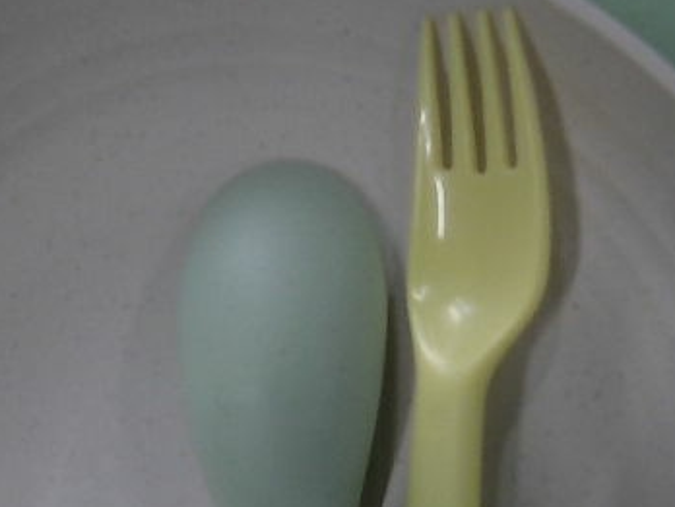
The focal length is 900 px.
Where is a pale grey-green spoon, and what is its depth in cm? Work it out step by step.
Pixel: (282, 354)
Endpoints: (192, 431), (375, 431)
Size in pixels = 375 - 192 = 183 px
Real size ≈ 3.1 cm
Depth = focal length · real size / size in pixels = 900 · 3.1 / 183 = 15.2 cm
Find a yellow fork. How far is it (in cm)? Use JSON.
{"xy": [462, 255], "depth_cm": 14.8}
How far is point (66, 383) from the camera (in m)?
0.161
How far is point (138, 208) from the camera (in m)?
0.158
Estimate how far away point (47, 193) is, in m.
0.157
